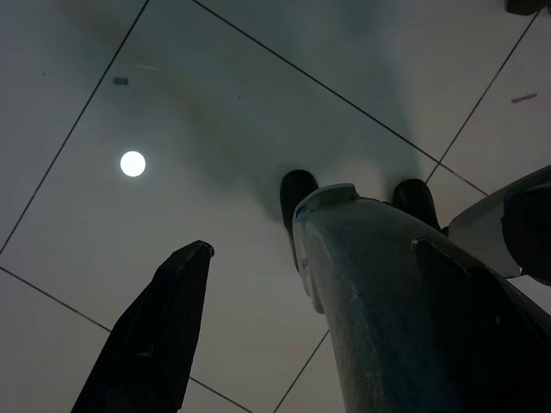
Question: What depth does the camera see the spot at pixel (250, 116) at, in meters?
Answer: 0.569 m

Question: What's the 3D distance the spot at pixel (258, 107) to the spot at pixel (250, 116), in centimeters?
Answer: 2.0 cm

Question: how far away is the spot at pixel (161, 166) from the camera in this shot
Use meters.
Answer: 0.569 m

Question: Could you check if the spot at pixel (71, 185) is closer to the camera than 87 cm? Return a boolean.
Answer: true

